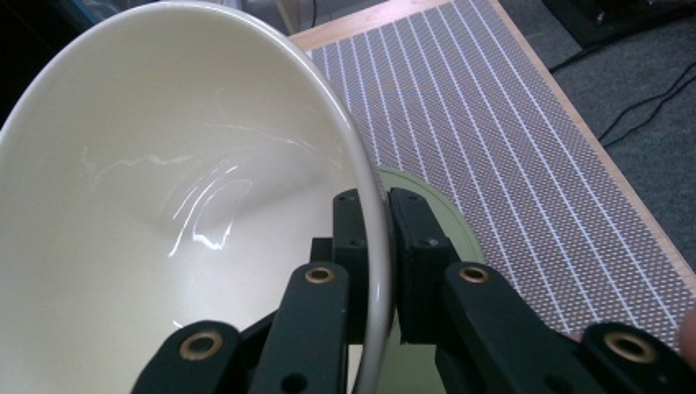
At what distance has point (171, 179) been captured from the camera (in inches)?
6.89

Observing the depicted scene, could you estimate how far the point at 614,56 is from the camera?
104.4 centimetres

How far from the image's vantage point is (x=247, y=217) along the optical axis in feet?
0.56

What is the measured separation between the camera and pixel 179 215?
17.7 centimetres

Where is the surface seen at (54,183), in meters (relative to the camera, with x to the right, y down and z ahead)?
(-0.131, -0.006, 0.159)

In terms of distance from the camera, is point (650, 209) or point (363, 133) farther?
point (650, 209)

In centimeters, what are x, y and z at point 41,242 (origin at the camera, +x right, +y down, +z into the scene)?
(-13.7, 2.0, 15.9)

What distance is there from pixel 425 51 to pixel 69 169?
9.49 inches

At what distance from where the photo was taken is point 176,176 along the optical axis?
17.5 centimetres

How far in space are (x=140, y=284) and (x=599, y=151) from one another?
9.74 inches

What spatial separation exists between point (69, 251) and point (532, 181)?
0.23 m

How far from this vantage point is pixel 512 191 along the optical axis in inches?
7.63

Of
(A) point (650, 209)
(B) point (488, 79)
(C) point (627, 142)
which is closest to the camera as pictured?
(B) point (488, 79)

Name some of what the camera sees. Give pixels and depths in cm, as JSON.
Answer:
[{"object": "striped mat", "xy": [508, 140], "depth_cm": 21.2}]

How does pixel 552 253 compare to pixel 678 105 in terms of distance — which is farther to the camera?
pixel 678 105

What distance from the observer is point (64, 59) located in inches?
5.08

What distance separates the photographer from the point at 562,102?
214 millimetres

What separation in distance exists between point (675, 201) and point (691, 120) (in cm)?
24.5
